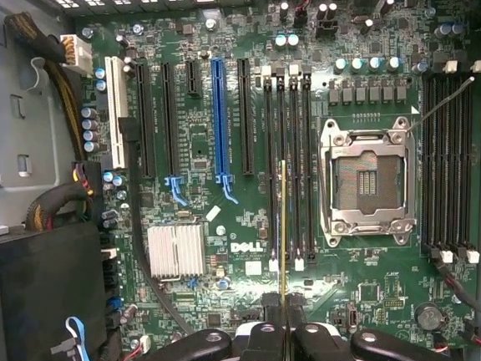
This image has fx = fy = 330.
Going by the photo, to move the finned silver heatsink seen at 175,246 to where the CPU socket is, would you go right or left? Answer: Right.
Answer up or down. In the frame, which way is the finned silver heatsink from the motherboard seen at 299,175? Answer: Down.
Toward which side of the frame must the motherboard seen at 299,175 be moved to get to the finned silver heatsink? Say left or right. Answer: Left.
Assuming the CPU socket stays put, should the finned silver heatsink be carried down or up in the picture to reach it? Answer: Up.
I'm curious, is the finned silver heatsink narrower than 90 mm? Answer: Yes.
